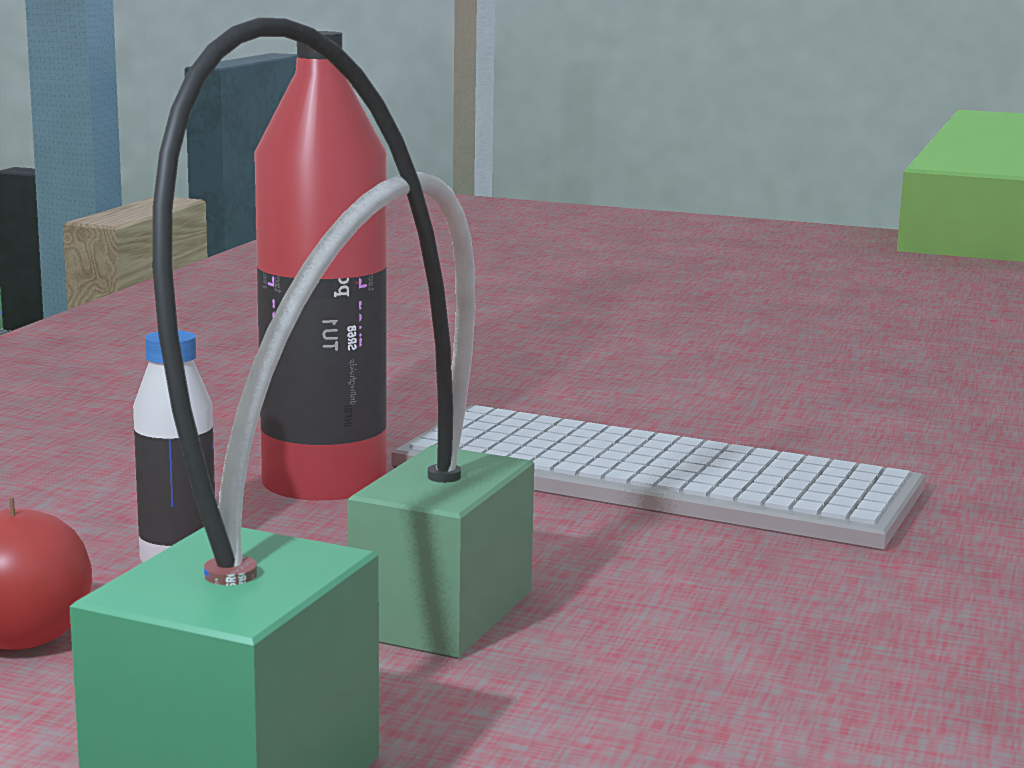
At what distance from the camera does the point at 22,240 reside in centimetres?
429.3

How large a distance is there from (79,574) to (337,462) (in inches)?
10.71

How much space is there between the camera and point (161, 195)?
72.3 centimetres

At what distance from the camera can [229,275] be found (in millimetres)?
1831

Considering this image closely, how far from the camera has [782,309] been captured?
5.672 feet

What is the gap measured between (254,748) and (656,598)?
36.4 centimetres

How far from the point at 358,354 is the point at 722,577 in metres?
0.288

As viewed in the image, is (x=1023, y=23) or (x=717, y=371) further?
(x=1023, y=23)

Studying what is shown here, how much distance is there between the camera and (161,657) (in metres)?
0.704

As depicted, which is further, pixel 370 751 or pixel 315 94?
pixel 315 94

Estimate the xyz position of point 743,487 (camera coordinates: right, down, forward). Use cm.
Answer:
(15.8, 7.0, 115.0)

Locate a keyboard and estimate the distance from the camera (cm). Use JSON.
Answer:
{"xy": [694, 476], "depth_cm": 117.3}

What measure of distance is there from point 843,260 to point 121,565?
115.6 cm

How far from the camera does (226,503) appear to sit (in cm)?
75.4

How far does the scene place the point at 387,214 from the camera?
7.223 feet

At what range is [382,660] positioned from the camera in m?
0.916

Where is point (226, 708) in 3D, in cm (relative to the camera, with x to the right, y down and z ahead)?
(-11.8, 13.4, 69.7)

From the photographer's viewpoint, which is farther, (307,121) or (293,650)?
(307,121)
